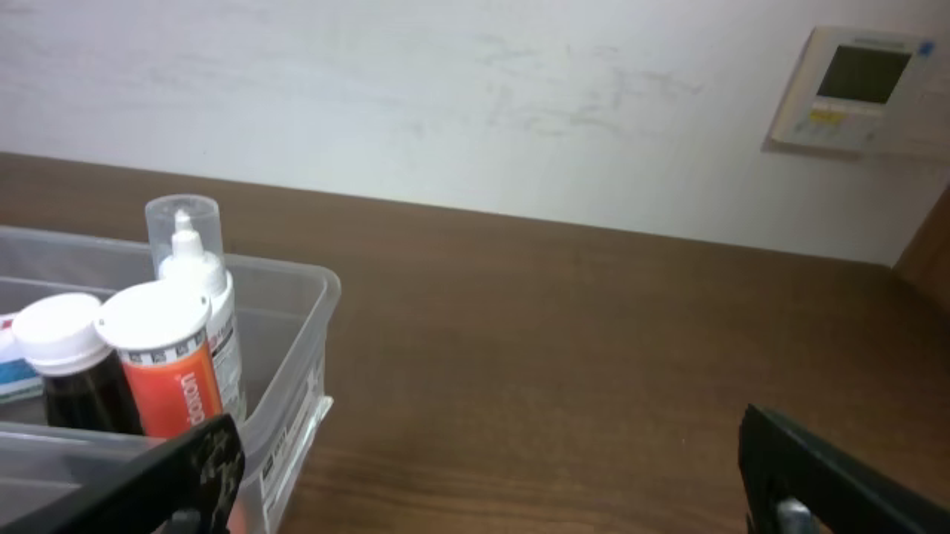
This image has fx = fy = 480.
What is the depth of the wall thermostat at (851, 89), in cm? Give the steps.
Actual size: about 13.9 cm
Endpoints: (792, 82), (917, 98)
Size in the image = sqrt((917 - 792)^2 + (98 - 82)^2) = 126 px
Distance from the camera = focal length * actual size / size in the image = 480 * 13.9 / 126 = 53.0 cm
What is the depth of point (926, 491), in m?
0.316
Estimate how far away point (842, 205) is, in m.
0.594
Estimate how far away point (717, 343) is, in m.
0.436
